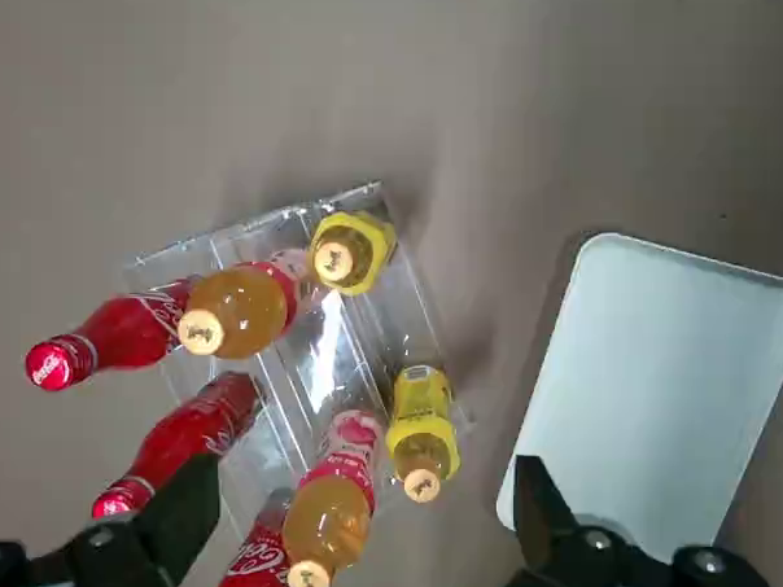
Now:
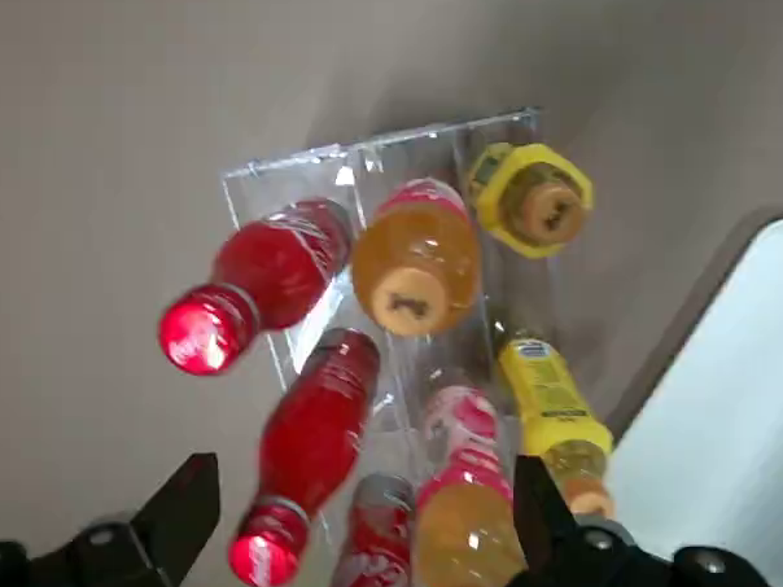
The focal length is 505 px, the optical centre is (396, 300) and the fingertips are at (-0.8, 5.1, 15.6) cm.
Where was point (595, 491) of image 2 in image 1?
[426, 468]
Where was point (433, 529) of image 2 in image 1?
[295, 513]
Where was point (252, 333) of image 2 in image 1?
[92, 365]
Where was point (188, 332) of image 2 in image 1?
[42, 363]
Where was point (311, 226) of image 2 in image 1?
[160, 294]
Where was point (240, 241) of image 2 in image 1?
[100, 310]
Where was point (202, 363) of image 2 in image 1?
[52, 382]
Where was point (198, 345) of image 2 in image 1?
[48, 371]
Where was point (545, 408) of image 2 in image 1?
[403, 414]
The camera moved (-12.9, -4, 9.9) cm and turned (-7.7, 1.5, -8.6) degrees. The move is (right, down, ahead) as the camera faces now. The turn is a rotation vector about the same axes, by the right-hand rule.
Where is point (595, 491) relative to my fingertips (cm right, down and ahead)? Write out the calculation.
In image 1: (426, 468)
Lens distortion: small
Without the rotation = (426, 468) rotated by (7.7, -1.5, 8.6) degrees = (392, 397)
Shift in x = 392 - 595 = -203 px
Pixels from centre = 392 - 396 = -4 px
Depth = (focal length * move right - pixels from centre * move ahead) / shift = (505 * (-12.9) - (-4) * 9.9) / (-203) = (-6514.5 - (-39.6)) / (-203) = -6474.9 / (-203) = 31.9 cm
Right of the camera ~ 12.7 cm
Down from the camera ~ 12.2 cm
From the fingertips = (right, down, depth) - fingertips = (12.7, 12.2, 31.9) - (-0.8, 5.1, 15.6) = (13.5, 7.1, 16.3) cm
Is that point where the fingertips would close? no
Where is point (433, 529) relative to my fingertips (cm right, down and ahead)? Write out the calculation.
In image 1: (295, 513)
Lens distortion: small
Without the rotation = (295, 513) rotated by (7.7, -1.5, 8.6) degrees = (261, 421)
Shift in x = 261 - 433 = -172 px
Pixels from centre = 261 - 396 = -135 px
Depth = (focal length * move right - pixels from centre * move ahead) / shift = (505 * (-12.9) - (-135) * 9.9) / (-172) = (-6514.5 - (-1336.5)) / (-172) = -5178 / (-172) = 30.1 cm
Right of the camera ~ 2.2 cm
Down from the camera ~ 13.8 cm
From the fingertips = (right, down, depth) - fingertips = (2.2, 13.8, 30.1) - (-0.8, 5.1, 15.6) = (3.0, 8.7, 14.5) cm
Is that point where the fingertips would close? no
